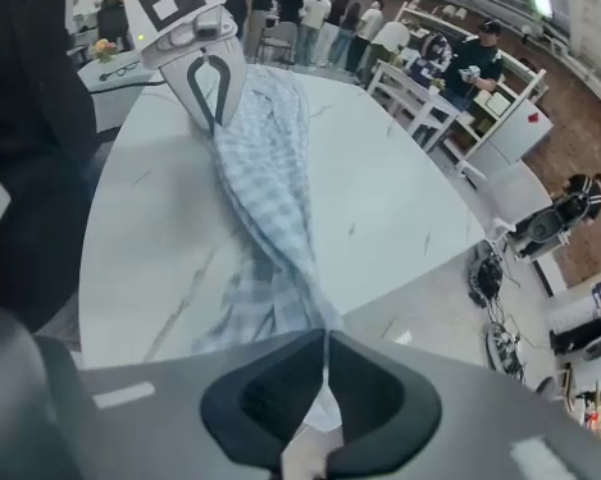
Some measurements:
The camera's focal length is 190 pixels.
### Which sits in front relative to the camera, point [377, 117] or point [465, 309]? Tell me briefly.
Comparing point [377, 117] with point [465, 309], the nearer to the camera is point [377, 117].

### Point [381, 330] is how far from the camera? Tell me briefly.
The range from the camera to point [381, 330] is 957 mm.

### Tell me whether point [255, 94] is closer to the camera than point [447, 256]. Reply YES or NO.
NO.

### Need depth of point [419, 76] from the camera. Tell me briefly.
The camera is separated from point [419, 76] by 1153 mm.

